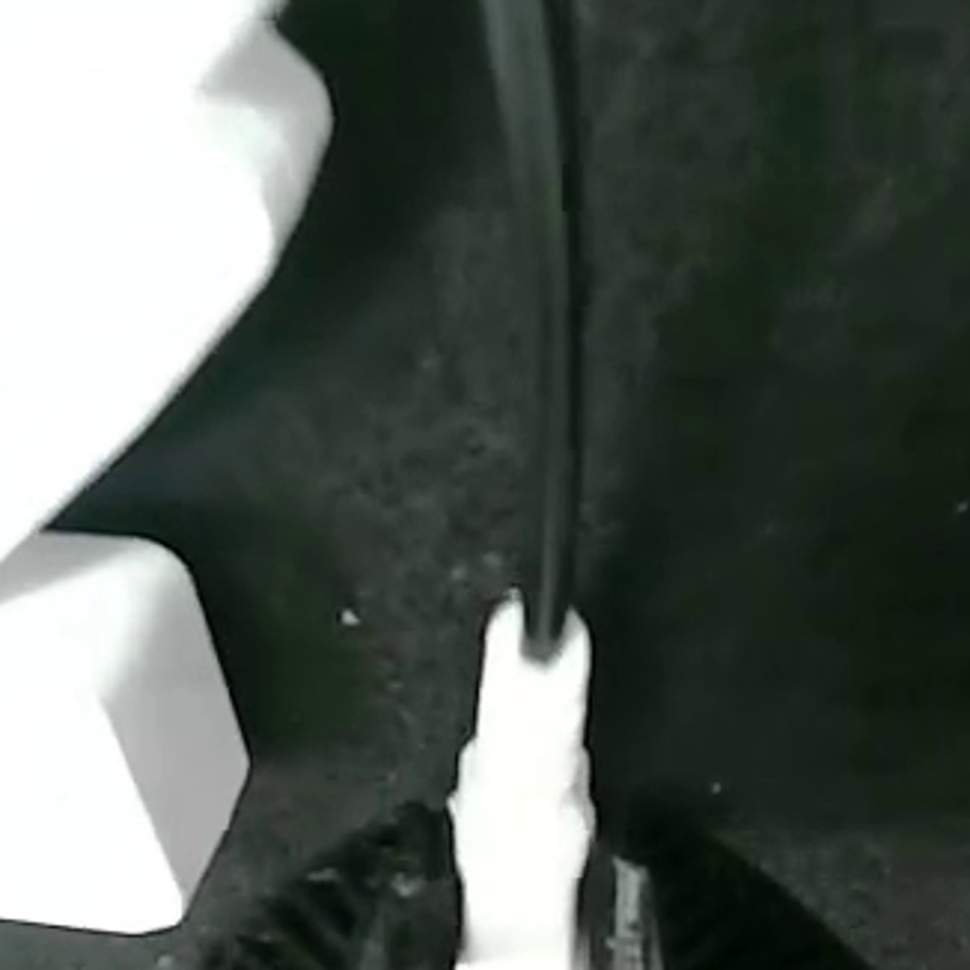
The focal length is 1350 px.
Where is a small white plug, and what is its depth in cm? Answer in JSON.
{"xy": [519, 822], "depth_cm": 11.7}
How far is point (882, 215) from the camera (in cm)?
8.8
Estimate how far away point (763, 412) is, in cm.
9.8
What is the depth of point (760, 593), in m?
0.109
